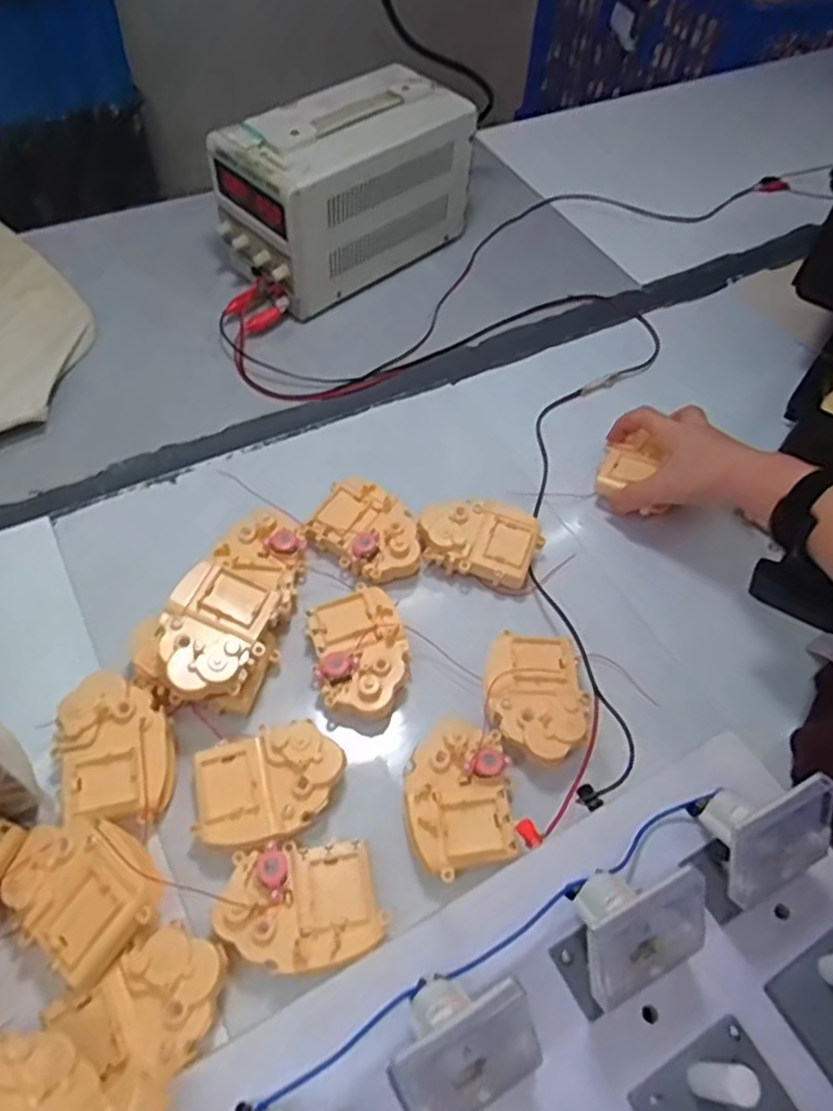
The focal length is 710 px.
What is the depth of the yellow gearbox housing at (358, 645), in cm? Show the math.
Opposite edges: (361, 585), (361, 722)
Real size ≈ 10.2 cm
Apparent size = 722 - 585 = 137 px
Distance from the camera = focal length * real size / apparent size = 710 * 10.2 / 137 = 52.9 cm
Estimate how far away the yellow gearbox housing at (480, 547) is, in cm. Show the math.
Opposite edges: (416, 521), (534, 558)
Real size ≈ 10.3 cm
Apparent size = sqrt((534 - 416)^2 + (558 - 521)^2) = 124 px
Distance from the camera = focal length * real size / apparent size = 710 * 10.3 / 124 = 59.0 cm
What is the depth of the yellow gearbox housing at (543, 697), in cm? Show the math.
Opposite edges: (537, 637), (538, 762)
Real size ≈ 9.2 cm
Apparent size = sqrt((538 - 537)^2 + (762 - 637)^2) = 125 px
Distance from the camera = focal length * real size / apparent size = 710 * 9.2 / 125 = 52.3 cm
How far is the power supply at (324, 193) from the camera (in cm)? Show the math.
Opposite edges: (217, 228), (476, 130)
Real size ≈ 30.4 cm
Apparent size = sqrt((476 - 217)^2 + (228 - 130)^2) = 277 px
Distance from the camera = focal length * real size / apparent size = 710 * 30.4 / 277 = 77.9 cm
